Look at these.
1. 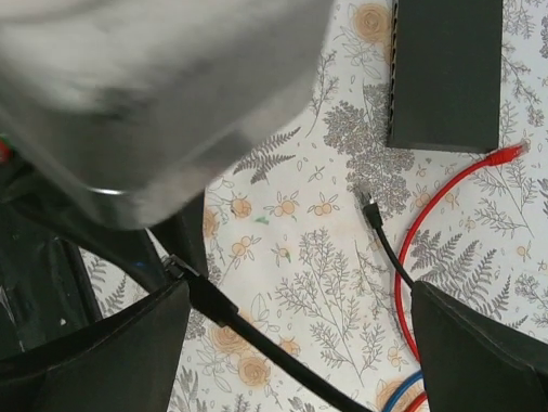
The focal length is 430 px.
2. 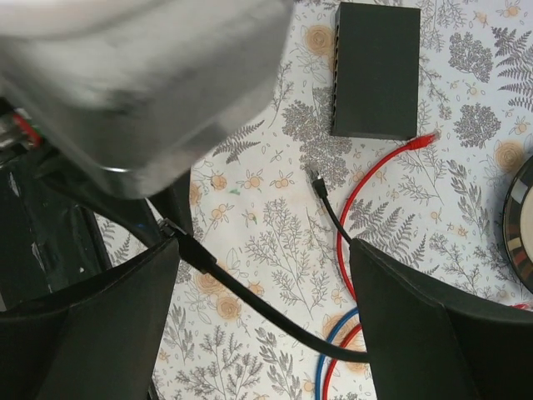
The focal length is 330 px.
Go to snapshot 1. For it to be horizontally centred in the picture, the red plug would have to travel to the left.
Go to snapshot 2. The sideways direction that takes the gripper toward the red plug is right.
